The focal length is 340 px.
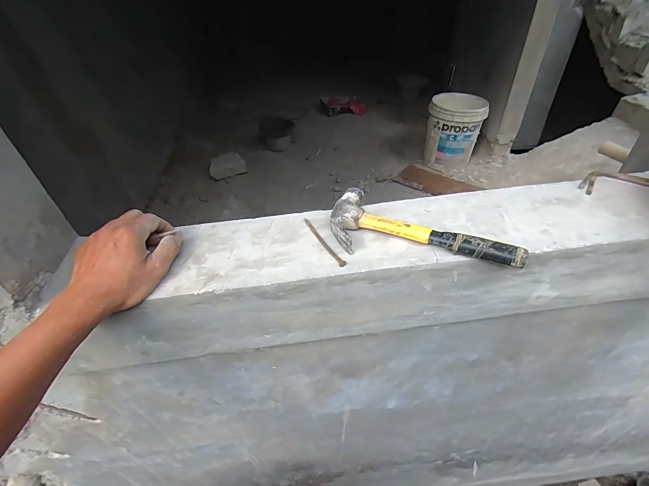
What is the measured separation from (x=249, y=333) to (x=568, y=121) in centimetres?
264.7

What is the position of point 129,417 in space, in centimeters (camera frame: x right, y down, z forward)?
(-32.4, 29.0, 56.8)

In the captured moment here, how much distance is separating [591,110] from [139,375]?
8.752 ft

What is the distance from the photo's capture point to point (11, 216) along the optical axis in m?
0.345

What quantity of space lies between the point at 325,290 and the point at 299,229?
0.090 metres

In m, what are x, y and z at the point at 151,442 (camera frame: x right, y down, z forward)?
(-0.327, 0.377, 0.646)

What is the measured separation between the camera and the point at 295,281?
373 mm

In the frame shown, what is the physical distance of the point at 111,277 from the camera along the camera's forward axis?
0.346 meters

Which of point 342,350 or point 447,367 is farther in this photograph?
point 447,367

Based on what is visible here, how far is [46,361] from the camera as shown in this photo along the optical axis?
29.6 cm

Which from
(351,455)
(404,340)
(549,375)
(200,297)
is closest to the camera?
(200,297)

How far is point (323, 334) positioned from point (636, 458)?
122.1cm

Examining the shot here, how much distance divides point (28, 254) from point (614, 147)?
1894mm

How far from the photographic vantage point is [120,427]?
1.922ft

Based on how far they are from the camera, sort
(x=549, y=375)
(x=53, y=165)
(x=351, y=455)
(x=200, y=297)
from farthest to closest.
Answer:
(x=53, y=165) > (x=351, y=455) > (x=549, y=375) > (x=200, y=297)

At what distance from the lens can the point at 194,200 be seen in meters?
1.864

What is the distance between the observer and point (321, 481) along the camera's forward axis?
2.952 ft

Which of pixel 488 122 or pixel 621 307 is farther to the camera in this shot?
pixel 488 122

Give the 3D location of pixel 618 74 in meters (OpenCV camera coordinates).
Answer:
(1.627, -0.931, 1.890)

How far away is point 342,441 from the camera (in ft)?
2.393

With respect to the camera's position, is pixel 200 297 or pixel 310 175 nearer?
pixel 200 297

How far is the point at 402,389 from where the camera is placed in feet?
1.956

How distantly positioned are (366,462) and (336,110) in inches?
92.13
